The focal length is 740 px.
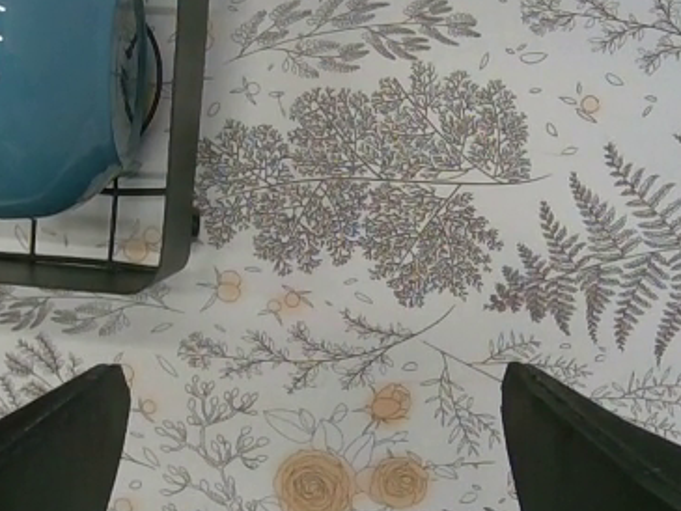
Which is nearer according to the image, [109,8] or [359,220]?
[109,8]

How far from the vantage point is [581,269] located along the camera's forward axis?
33.3 centimetres

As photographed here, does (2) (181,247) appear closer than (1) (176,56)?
No

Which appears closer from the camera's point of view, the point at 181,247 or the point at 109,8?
the point at 109,8

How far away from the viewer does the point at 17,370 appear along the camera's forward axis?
35.3cm

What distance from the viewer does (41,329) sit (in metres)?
0.35

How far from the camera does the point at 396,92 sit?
328 millimetres

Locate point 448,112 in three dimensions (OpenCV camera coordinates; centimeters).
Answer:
(4.8, -6.3, 32.8)

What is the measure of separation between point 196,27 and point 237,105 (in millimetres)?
51

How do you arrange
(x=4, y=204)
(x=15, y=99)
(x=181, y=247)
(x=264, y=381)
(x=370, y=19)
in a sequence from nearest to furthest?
(x=15, y=99), (x=4, y=204), (x=181, y=247), (x=370, y=19), (x=264, y=381)

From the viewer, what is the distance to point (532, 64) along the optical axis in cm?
32.3

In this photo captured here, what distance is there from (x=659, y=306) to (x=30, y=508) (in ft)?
0.98

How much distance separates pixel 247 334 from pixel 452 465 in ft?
0.38

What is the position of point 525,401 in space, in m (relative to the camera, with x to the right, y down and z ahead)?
(0.033, 0.027, 0.133)

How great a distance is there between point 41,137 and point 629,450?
203 mm

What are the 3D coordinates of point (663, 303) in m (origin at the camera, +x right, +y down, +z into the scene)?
(0.145, 0.022, 0.332)

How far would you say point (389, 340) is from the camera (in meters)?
0.34

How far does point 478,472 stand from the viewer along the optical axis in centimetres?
34.6

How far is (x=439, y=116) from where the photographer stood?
12.92 inches

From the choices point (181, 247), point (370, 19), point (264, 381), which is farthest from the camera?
point (264, 381)

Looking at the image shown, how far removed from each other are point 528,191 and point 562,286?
0.05 meters

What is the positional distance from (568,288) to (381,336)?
0.09m

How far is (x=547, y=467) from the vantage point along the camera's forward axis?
0.393 feet
